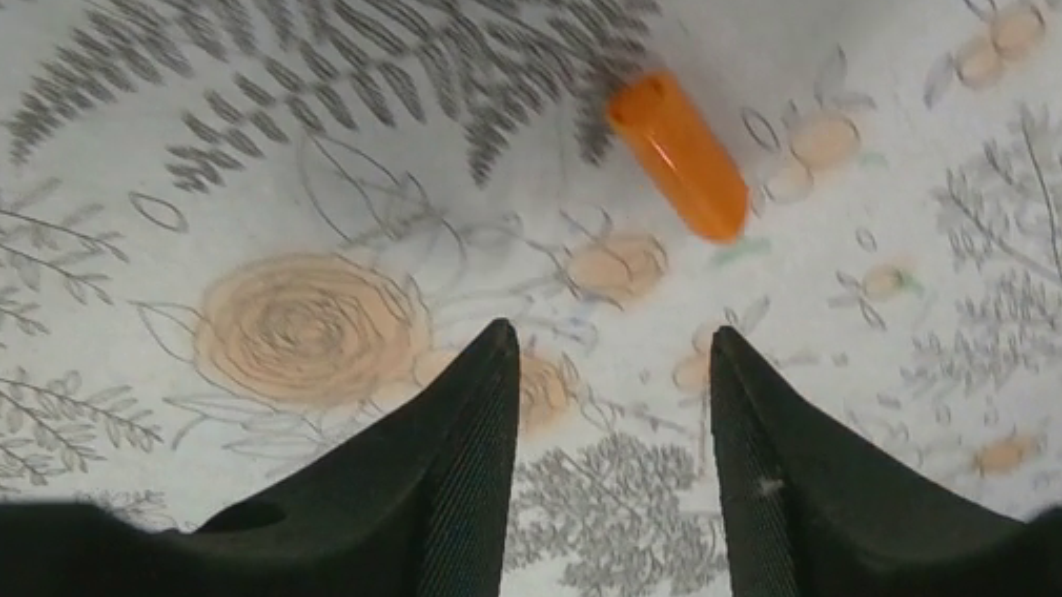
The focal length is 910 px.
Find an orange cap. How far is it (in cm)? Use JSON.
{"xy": [655, 114], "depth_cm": 13.9}
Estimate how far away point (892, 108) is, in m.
0.157
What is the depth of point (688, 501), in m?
0.226
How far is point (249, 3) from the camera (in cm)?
12.3
